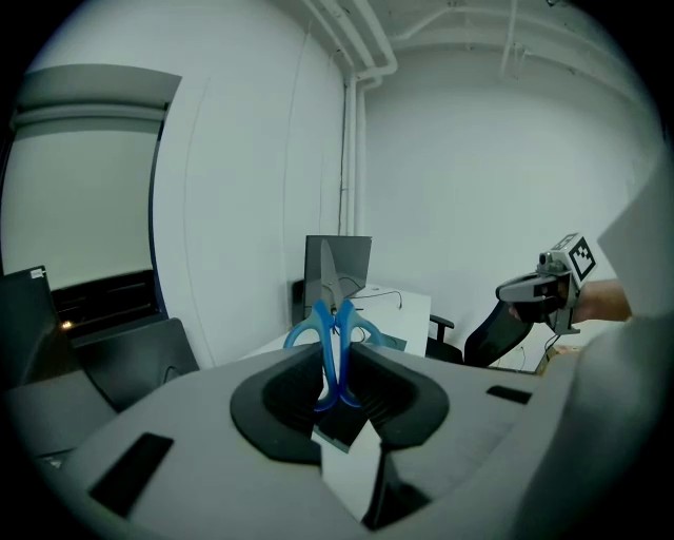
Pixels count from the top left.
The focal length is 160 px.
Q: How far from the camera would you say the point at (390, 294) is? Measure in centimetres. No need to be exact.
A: approx. 125 cm
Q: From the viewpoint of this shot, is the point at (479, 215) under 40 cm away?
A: no
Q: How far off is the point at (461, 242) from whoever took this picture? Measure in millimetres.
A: approx. 1073 mm
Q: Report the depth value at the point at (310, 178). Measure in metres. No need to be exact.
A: approx. 0.82 m
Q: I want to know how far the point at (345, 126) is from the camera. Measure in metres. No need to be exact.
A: approx. 1.00 m
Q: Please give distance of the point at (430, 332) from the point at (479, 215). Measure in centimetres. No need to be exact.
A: approx. 110 cm
